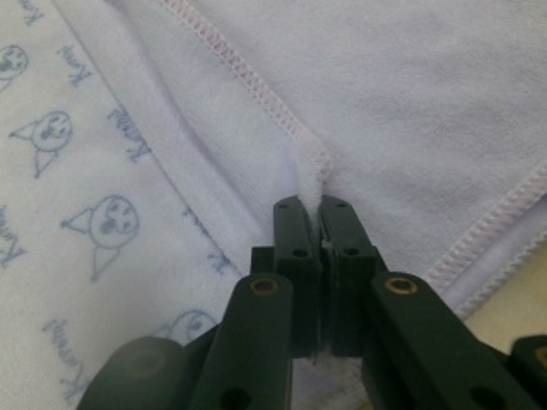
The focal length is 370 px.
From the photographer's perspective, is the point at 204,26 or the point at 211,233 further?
the point at 204,26

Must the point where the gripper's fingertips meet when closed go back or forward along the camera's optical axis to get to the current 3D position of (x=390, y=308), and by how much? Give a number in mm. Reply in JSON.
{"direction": "back", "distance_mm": 50}

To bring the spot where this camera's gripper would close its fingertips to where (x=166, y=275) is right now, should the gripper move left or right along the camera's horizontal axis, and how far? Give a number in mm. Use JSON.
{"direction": "left", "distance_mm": 41}

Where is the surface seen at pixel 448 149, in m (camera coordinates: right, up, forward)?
(0.051, 0.016, 0.107)

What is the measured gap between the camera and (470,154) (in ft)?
0.346

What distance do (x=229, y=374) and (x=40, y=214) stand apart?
0.116m

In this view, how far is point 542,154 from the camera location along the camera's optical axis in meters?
0.100

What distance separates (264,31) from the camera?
161 mm

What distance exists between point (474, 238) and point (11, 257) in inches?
5.87

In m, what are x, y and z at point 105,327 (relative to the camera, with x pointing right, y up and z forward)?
(-0.050, -0.036, 0.110)

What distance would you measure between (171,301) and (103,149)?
0.070 m

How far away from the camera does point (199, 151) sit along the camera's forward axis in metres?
0.133

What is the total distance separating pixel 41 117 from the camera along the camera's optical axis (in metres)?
0.160

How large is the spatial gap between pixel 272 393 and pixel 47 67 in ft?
0.601

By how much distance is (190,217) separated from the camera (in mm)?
121

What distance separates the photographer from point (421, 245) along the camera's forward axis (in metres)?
0.101

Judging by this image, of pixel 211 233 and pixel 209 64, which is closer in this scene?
pixel 211 233

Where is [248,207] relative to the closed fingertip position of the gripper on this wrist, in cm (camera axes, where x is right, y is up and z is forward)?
(-1.7, 0.6, 0.5)

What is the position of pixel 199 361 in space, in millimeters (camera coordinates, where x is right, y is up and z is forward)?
(-12, -25, 61)

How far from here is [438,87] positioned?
116mm

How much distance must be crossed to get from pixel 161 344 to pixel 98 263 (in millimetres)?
71

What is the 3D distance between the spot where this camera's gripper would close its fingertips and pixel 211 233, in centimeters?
2.9

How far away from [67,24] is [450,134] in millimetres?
179

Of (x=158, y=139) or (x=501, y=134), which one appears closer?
(x=501, y=134)

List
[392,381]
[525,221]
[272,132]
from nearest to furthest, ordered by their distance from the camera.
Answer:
1. [392,381]
2. [525,221]
3. [272,132]

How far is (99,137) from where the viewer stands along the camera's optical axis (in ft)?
0.479

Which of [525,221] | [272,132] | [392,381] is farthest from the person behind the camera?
[272,132]
